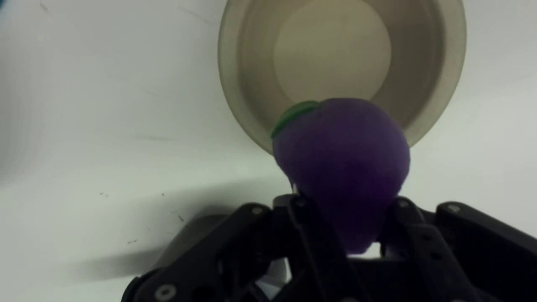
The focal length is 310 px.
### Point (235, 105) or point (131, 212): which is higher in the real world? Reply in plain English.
Point (235, 105) is higher.

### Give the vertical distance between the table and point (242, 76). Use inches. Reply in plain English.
It's 1.3 inches up.

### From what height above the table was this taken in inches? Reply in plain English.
It's 9.8 inches up.

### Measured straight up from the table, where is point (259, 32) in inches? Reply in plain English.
It's 0.8 inches up.

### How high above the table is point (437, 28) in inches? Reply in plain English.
Its height is 1.3 inches.

